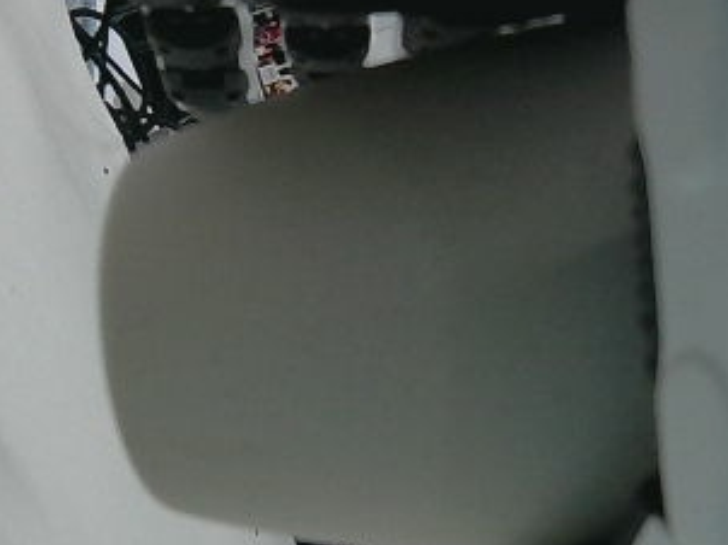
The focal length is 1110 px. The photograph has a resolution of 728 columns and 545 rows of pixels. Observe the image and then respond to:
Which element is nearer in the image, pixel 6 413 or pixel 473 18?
pixel 473 18

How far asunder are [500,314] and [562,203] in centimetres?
1.2

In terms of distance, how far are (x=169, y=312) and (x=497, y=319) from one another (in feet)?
0.115

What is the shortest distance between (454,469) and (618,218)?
0.028 metres

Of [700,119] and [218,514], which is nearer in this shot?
[700,119]

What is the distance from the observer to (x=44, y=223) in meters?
0.441

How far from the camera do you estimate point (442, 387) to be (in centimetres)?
10.4

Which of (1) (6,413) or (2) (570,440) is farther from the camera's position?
(1) (6,413)

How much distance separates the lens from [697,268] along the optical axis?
0.269ft

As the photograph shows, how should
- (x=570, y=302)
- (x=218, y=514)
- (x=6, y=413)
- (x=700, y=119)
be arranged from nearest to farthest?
(x=700, y=119) → (x=570, y=302) → (x=218, y=514) → (x=6, y=413)

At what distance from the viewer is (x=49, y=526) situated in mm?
340

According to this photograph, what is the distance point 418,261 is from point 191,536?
0.441 metres

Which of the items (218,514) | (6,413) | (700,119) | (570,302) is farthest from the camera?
(6,413)

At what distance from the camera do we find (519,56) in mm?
112

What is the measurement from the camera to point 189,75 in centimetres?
15.2

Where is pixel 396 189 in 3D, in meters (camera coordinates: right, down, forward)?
(0.003, -0.008, 0.107)

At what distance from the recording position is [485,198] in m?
0.104

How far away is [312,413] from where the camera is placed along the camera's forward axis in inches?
4.30

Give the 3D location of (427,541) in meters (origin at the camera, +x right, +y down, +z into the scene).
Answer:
(0.007, 0.028, 0.114)

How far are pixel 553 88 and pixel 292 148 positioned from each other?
27 mm

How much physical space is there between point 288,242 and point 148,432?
27mm

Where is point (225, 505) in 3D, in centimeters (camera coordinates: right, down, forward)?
(-1.5, 2.6, 12.1)

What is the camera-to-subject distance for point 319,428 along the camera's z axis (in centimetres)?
10.9
